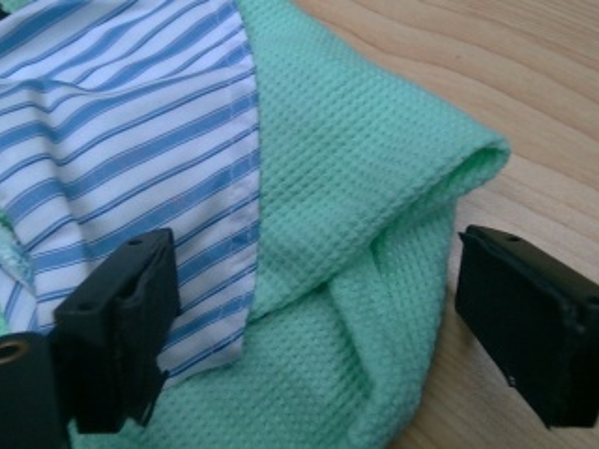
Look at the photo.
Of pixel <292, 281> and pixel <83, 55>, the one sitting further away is pixel <83, 55>.
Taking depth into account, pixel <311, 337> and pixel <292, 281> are 15 millimetres apart.
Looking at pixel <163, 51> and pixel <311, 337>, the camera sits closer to pixel <311, 337>.
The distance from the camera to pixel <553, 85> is 133 millimetres.
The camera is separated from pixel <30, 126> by 104 millimetres.
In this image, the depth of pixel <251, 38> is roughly 121 millimetres.
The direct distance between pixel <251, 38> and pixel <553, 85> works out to 97 millimetres.
